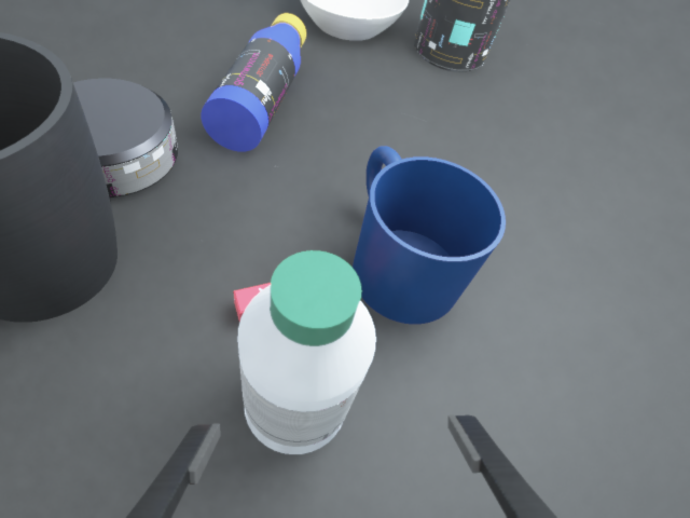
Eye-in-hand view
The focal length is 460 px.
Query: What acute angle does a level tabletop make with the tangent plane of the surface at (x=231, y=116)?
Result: 90°
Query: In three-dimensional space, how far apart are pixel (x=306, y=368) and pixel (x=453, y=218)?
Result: 16 centimetres
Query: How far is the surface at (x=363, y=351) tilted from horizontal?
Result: 58°
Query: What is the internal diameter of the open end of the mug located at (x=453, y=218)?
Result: 7 centimetres
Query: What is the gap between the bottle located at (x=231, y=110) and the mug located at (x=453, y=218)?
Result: 8 centimetres
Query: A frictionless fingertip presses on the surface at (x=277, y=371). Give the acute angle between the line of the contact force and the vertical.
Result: 58°
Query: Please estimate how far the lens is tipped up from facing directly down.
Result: 37°
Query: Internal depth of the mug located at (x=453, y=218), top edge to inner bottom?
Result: 6 centimetres
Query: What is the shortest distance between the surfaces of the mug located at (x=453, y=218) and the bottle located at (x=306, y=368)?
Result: 4 centimetres
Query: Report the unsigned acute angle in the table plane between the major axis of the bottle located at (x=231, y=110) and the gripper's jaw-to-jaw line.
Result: 75°
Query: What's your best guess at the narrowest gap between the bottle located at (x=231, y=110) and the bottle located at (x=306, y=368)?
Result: 16 centimetres
